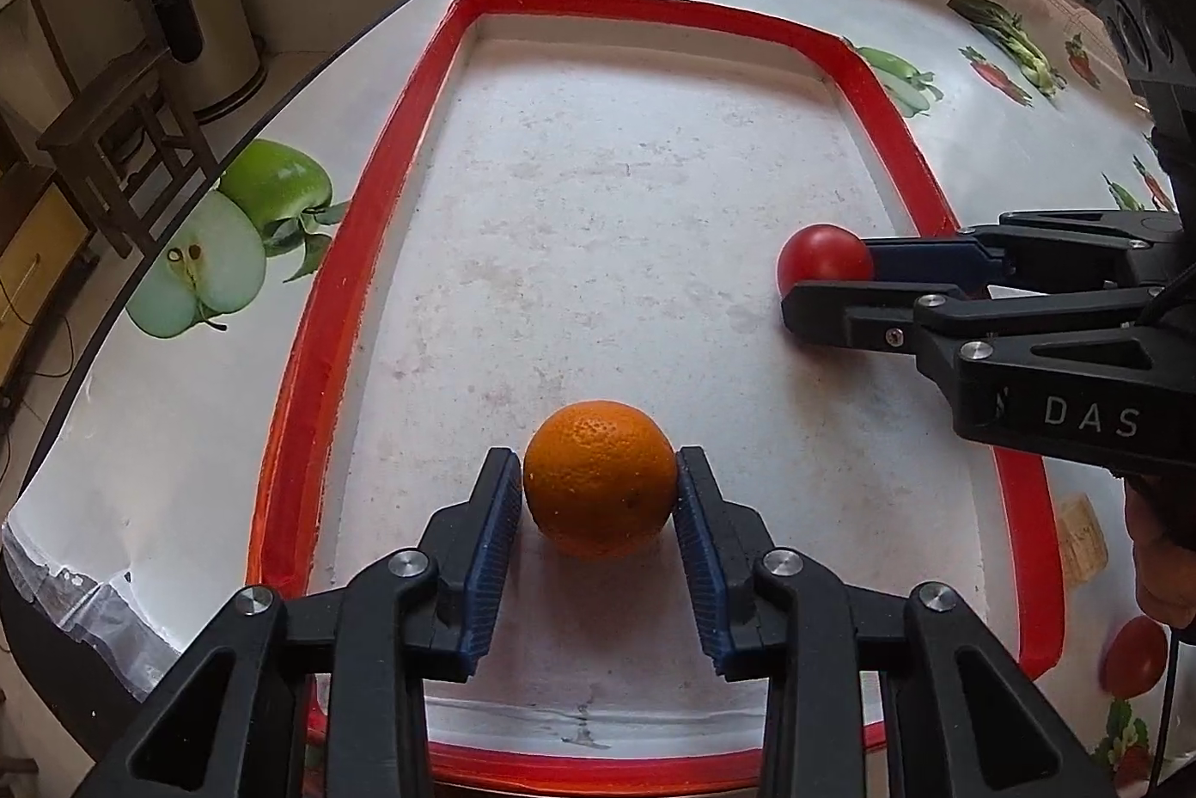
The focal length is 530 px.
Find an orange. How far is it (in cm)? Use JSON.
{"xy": [599, 477], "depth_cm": 10.1}
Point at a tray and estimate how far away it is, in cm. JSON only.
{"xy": [302, 364], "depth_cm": 11.3}
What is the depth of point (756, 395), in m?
0.150
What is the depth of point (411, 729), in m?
0.049
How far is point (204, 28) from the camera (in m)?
1.156
